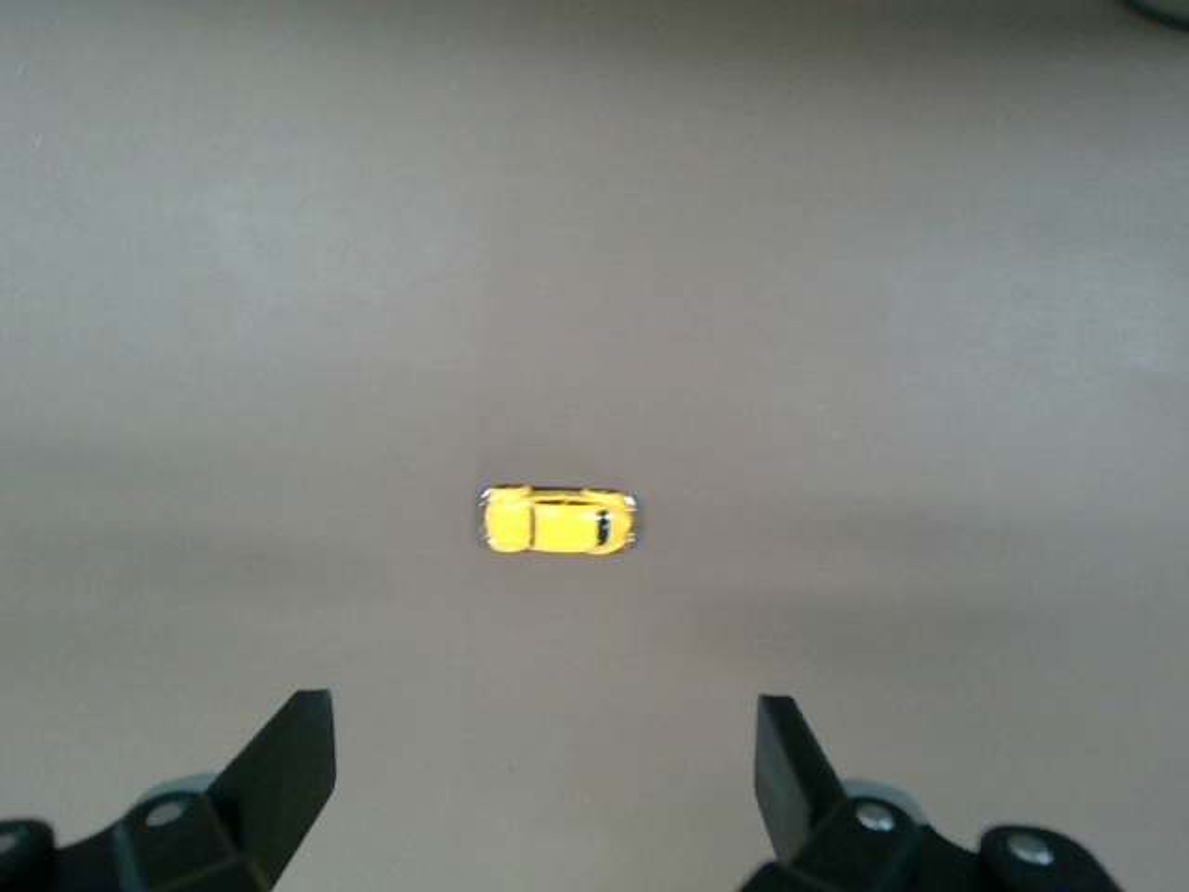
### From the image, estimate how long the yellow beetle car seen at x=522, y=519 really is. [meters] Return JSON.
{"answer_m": 0.111}

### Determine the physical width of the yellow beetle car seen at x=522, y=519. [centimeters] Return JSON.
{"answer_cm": 4.4}

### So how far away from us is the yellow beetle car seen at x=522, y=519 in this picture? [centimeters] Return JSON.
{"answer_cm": 50.4}

